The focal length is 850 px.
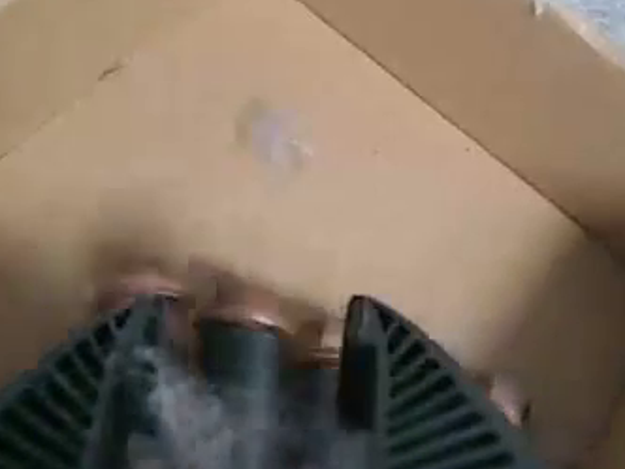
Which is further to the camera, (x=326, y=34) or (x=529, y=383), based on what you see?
(x=326, y=34)

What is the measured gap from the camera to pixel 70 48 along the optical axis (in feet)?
0.605

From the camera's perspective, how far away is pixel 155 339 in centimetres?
11.1

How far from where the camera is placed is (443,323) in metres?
0.202

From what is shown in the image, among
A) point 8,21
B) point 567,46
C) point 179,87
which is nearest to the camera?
point 8,21

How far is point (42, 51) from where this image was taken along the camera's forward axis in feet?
0.579

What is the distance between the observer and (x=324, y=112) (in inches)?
8.52

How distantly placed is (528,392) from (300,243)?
0.199 ft

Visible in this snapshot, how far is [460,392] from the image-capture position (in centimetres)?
10.7

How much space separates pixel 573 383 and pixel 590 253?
0.114ft

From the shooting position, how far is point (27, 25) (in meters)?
0.166

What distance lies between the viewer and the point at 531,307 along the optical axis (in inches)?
8.25

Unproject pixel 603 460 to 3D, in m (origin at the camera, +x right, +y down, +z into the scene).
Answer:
(0.060, 0.046, 0.187)

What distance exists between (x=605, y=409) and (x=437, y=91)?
8.4 centimetres

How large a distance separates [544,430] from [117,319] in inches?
4.62

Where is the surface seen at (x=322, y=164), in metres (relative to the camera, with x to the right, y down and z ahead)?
(0.003, -0.017, 0.210)

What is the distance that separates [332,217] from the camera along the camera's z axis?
205 millimetres

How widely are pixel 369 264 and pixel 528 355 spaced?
0.135ft

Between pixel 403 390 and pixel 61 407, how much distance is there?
0.135 ft

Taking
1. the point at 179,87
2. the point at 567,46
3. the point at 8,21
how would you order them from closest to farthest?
the point at 8,21, the point at 567,46, the point at 179,87

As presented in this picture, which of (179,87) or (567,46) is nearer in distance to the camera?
(567,46)

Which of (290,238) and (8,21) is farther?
(290,238)

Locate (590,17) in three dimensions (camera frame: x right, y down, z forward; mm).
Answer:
(83, -65, 258)
